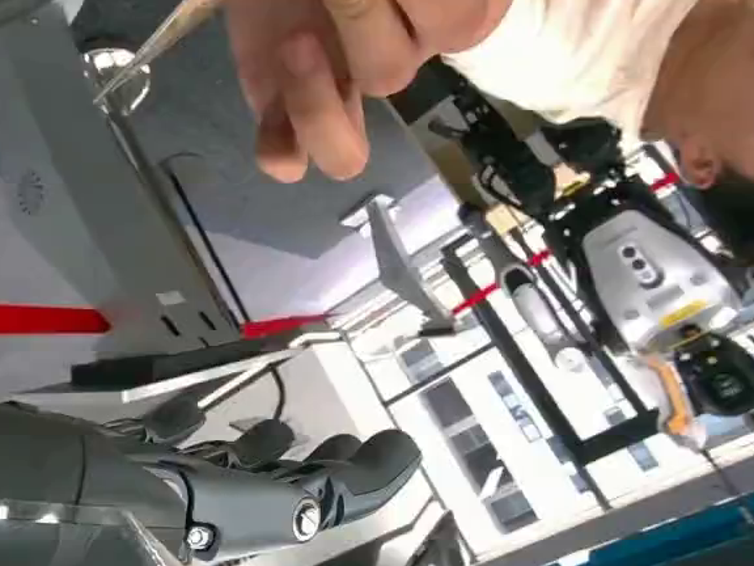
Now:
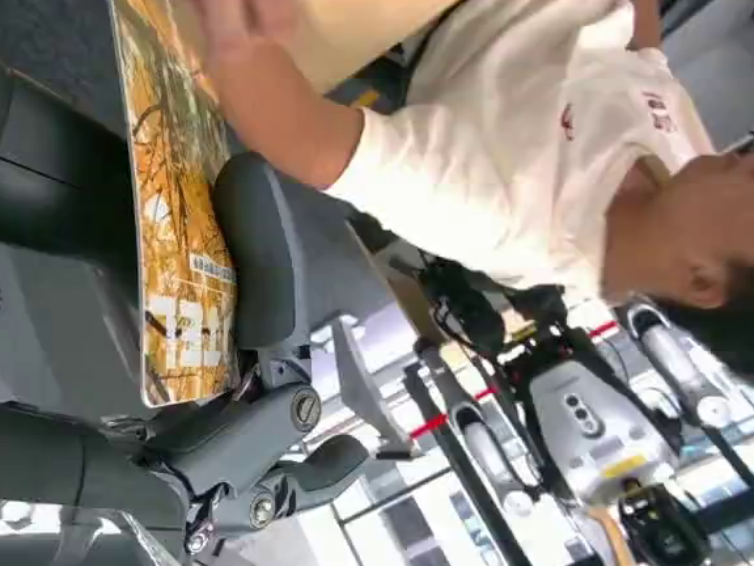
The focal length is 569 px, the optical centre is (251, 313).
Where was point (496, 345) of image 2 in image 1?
[546, 202]
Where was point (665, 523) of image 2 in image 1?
[724, 367]
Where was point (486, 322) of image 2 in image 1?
[535, 179]
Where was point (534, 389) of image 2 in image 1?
[587, 244]
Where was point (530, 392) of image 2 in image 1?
[583, 247]
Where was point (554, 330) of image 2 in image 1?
[609, 182]
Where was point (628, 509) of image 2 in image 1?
[686, 356]
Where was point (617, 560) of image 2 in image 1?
[671, 404]
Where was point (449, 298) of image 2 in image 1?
[495, 158]
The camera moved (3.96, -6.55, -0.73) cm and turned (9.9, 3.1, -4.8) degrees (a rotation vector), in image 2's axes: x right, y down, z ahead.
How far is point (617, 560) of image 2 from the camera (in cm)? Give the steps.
Match in image 1: (671, 404)
Lens distortion: small
With the camera's turn undone = (671, 404) rotated by (-9.9, -3.1, 4.8) degrees = (631, 538)
Disparity in y = 538 − 560 = -22 px
Pixels from centre = 538 − 313 = 225 px
Depth = (focal length × move down − pixels from centre × move ahead) / disparity = (569 × (-6.55) − 225 × (-0.73)) / (-22) = (-3726.95 − (-164.25)) / (-22) = -3562.7 / (-22) = 161.9 cm
